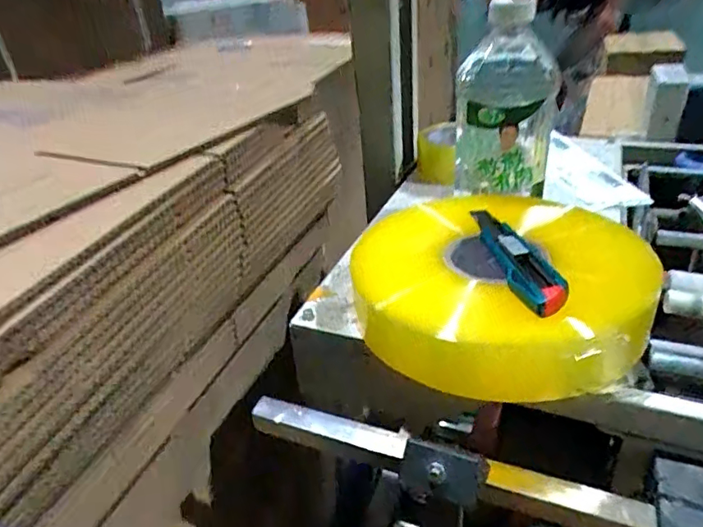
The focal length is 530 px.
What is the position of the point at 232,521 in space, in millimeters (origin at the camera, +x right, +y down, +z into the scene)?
(-160, 348, 703)

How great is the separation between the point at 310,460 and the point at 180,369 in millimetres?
345

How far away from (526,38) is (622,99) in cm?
133.2

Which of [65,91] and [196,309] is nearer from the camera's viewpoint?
[196,309]

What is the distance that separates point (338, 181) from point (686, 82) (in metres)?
0.50

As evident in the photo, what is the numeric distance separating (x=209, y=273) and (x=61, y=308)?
143 millimetres

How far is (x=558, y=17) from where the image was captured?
8.360ft

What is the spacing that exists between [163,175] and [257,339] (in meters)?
0.24

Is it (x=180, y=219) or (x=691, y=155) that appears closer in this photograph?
(x=180, y=219)

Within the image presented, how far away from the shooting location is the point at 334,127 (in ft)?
2.24

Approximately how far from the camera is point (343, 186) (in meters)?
0.70

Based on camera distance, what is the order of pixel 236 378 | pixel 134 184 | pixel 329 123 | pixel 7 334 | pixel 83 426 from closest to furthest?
pixel 7 334 < pixel 83 426 < pixel 134 184 < pixel 236 378 < pixel 329 123

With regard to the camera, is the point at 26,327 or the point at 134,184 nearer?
the point at 26,327

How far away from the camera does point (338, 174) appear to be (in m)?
0.69

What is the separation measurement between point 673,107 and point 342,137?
0.47 m

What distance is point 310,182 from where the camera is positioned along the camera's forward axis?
24.30 inches

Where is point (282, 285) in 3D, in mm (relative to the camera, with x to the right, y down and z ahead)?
(-82, 26, 622)

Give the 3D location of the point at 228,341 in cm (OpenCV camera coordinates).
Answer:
(-11.8, 7.5, 50.3)

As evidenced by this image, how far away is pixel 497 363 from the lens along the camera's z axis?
35.6 cm

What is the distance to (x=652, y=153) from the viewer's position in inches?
29.27

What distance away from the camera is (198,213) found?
0.42 meters

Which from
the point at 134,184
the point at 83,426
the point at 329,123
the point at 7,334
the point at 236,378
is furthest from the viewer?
the point at 329,123

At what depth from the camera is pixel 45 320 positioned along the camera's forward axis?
289 millimetres
